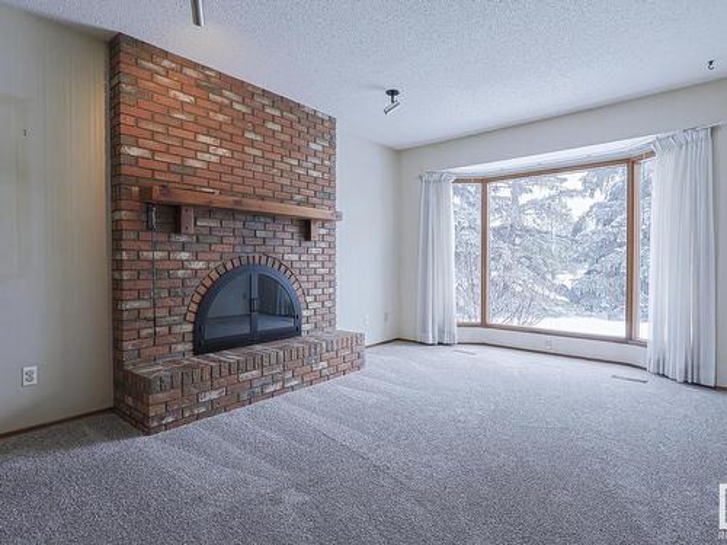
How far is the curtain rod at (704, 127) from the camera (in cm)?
343.6
